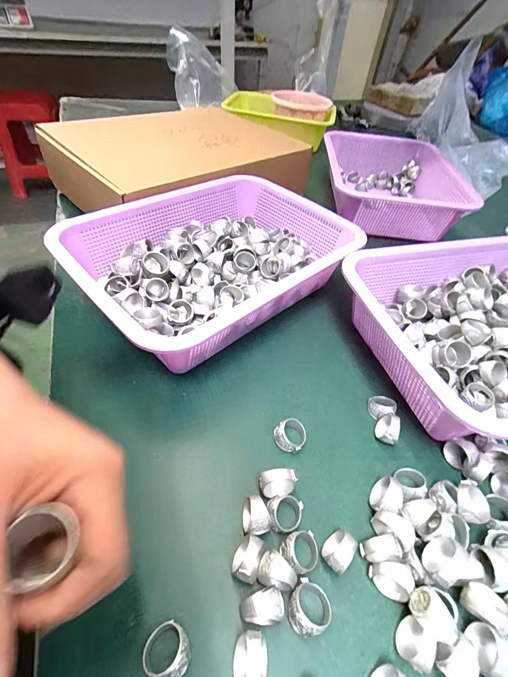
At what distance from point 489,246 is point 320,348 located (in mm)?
251

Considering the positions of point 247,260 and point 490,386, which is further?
point 247,260

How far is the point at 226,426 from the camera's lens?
295 mm

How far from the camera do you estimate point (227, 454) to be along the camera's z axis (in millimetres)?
276

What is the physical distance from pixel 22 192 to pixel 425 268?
2.250 meters

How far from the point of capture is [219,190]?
0.449 metres

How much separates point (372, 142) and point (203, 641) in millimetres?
808

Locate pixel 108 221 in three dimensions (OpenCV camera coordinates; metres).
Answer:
(-0.163, -0.131, 0.361)

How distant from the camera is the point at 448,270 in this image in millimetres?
398

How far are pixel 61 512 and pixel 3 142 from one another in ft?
7.324

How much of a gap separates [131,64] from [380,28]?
5.399 feet

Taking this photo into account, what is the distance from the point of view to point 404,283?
390 millimetres

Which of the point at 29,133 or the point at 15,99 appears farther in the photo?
the point at 29,133

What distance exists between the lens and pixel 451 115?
0.754 meters

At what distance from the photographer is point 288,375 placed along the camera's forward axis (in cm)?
33.5

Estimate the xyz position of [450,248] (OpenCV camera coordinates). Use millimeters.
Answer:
(235, -108, 386)

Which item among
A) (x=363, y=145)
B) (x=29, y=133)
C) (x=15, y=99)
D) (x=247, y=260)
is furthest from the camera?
(x=29, y=133)

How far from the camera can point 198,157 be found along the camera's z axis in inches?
28.06

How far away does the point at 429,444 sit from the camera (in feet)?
0.965

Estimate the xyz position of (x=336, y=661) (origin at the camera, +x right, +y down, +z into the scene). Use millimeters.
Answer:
(49, 191, 191)

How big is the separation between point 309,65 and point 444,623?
1202 millimetres

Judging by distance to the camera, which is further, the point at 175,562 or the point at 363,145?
the point at 363,145

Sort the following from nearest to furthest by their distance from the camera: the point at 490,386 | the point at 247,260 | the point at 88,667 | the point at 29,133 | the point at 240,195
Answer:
1. the point at 88,667
2. the point at 490,386
3. the point at 247,260
4. the point at 240,195
5. the point at 29,133
